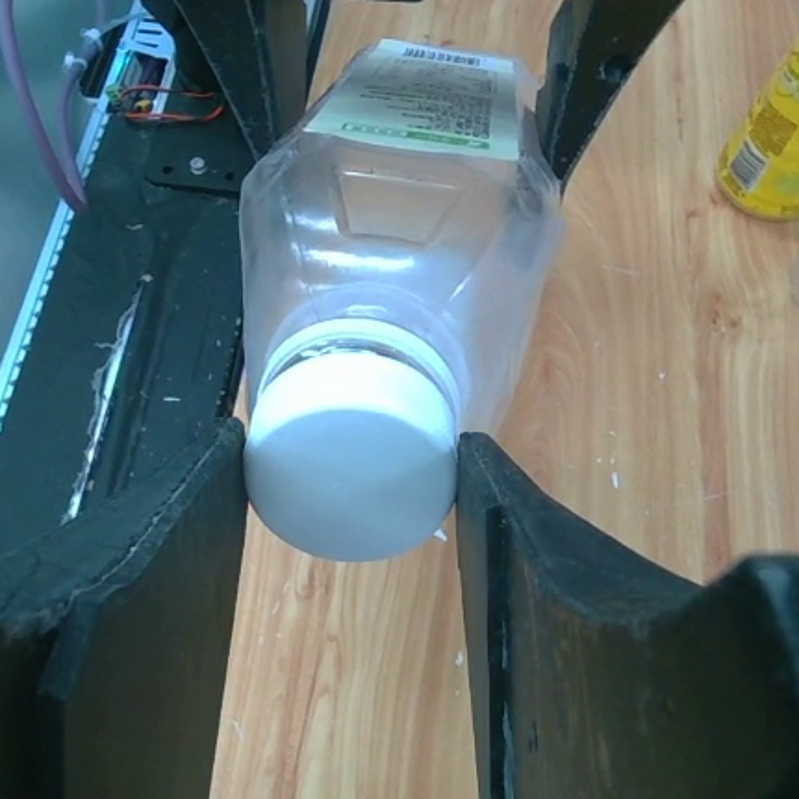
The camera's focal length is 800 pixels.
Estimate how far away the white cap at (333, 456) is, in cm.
13.8
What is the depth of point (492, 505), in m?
0.104
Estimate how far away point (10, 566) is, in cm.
8.4
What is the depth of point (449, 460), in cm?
13.9
